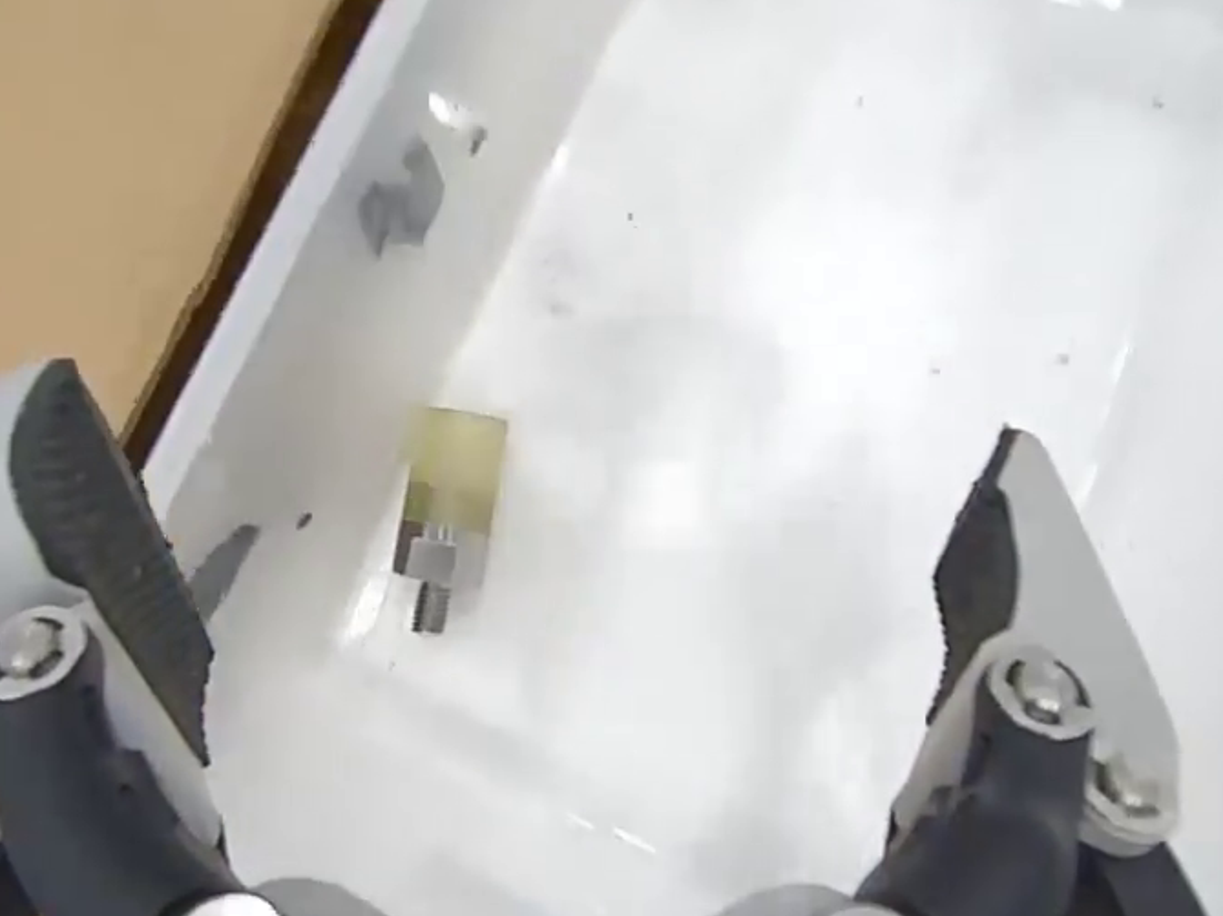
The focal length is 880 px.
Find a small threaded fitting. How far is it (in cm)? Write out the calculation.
Position in the image: (442, 513)
Edges: (431, 631), (461, 411)
Size in pixels = √((461 − 431)² + (631 − 411)²) = 222 px
Real size ≈ 5.8 cm
Distance = focal length × real size ÷ size in pixels = 880 × 5.8 ÷ 222 = 23.0 cm
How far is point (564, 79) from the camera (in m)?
0.258
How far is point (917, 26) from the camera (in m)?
0.256
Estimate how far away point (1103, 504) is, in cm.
22.0
